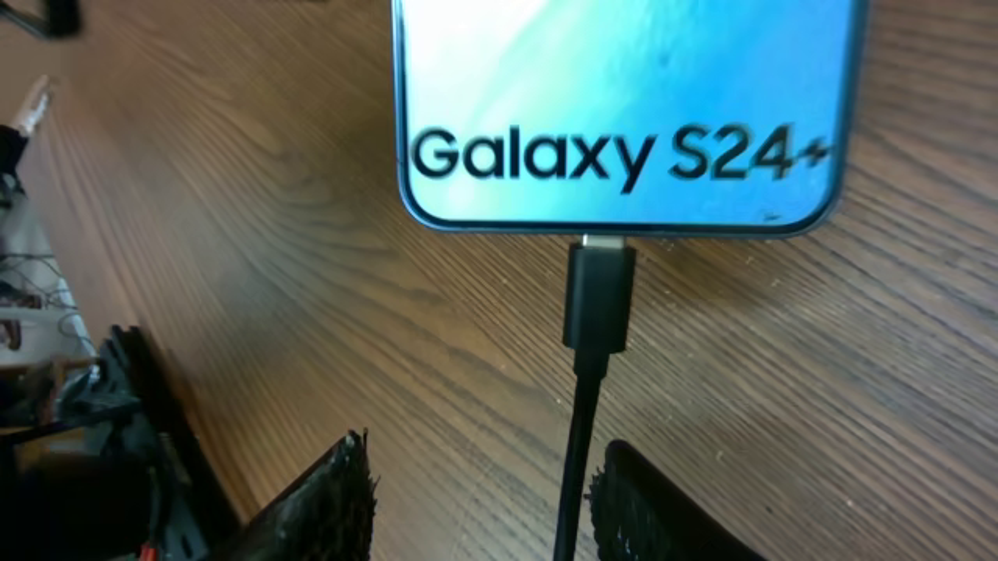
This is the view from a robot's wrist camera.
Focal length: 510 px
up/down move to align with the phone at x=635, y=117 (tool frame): Up 6.1 cm
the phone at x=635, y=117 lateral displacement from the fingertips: Right 2.3 cm
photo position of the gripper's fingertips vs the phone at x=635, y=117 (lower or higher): Lower
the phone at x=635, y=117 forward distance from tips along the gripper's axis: 1.4 cm
